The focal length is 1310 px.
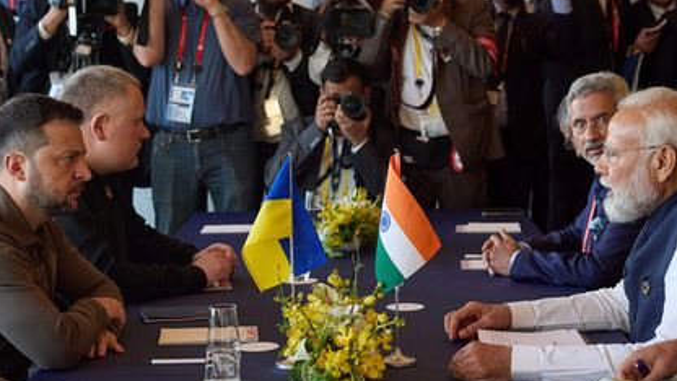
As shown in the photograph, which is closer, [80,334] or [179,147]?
[80,334]

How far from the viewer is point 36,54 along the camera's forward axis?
6211 millimetres

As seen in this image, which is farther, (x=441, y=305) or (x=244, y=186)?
(x=244, y=186)

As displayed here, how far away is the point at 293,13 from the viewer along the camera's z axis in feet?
20.9

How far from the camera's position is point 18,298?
2864 millimetres

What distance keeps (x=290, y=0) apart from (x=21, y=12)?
4.49 feet

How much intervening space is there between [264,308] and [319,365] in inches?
42.2

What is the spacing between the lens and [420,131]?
6.00 m

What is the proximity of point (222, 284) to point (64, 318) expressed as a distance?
100cm

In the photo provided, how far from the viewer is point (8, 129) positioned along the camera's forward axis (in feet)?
10.5

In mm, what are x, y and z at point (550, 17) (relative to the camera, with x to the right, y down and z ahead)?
(1091, -890, 6758)

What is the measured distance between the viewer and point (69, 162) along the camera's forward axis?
322cm

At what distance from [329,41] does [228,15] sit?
559 millimetres

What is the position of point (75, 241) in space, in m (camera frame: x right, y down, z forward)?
(-0.74, 0.15, 3.72)

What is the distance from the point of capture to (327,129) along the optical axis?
550 cm

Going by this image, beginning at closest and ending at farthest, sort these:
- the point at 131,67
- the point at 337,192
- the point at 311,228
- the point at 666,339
the point at 666,339, the point at 311,228, the point at 337,192, the point at 131,67

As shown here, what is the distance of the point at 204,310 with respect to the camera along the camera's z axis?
11.4 ft

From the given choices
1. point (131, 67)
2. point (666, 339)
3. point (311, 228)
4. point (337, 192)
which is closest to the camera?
point (666, 339)

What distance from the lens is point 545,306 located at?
3263 mm

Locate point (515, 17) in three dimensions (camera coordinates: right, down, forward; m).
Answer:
(0.91, -0.89, 6.79)

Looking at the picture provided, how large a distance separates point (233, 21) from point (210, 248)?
8.42 ft

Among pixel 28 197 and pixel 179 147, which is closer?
pixel 28 197

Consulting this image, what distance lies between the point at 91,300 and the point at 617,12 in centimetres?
469
